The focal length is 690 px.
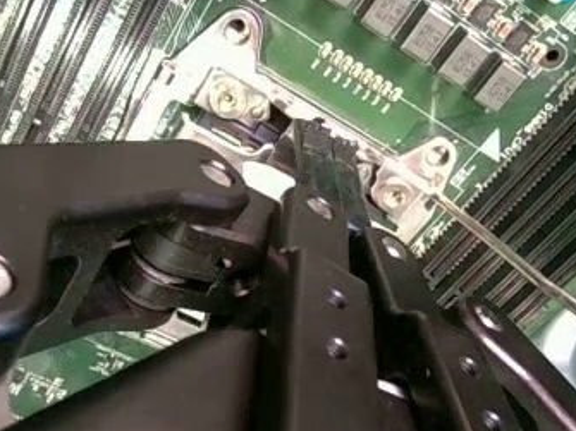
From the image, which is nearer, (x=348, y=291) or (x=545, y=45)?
(x=348, y=291)

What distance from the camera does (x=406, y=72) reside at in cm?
16.0

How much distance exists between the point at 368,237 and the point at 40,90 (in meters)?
0.08

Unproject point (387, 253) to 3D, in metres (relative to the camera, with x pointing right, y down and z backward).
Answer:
(0.019, 0.007, -0.130)

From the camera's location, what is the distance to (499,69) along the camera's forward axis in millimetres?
152

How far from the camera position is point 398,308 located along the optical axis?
0.11m

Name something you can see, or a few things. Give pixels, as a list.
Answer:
- wire lever (552, 285)

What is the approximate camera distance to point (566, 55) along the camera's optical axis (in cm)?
15.9

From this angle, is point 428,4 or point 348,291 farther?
point 428,4

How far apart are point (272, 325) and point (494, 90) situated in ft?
0.29

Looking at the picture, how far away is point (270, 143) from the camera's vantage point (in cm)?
16.1

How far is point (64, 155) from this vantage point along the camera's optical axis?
9.9 cm

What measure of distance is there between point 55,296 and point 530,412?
0.258 ft

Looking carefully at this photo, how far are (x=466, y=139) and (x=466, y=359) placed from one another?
0.264 feet

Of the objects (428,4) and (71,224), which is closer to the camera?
(71,224)

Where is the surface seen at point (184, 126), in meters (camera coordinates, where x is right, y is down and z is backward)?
(-0.024, -0.020, -0.159)

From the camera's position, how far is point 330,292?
0.10 meters

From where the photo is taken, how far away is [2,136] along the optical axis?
0.528 feet
